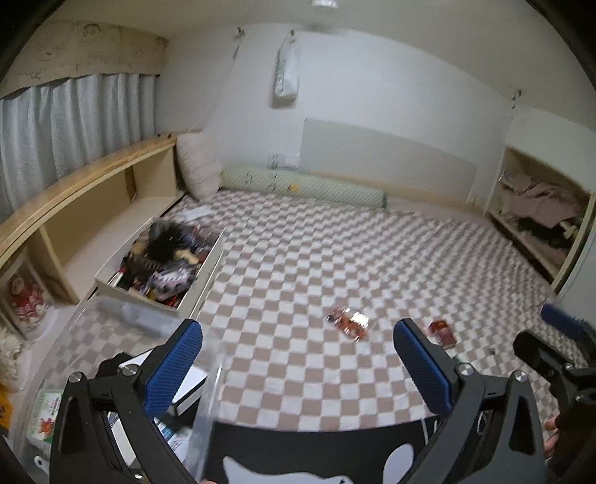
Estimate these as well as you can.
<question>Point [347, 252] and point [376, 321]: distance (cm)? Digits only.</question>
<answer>29.7</answer>
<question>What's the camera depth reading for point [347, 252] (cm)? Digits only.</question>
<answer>77.8</answer>
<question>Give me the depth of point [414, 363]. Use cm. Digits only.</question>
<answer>8.2</answer>
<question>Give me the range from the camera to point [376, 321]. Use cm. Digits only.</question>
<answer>54.0</answer>
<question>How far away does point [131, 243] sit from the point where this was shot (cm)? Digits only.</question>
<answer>50.9</answer>
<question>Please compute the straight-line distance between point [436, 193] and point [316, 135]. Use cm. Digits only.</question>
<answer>83.3</answer>
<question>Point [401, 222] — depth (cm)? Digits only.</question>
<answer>100.5</answer>
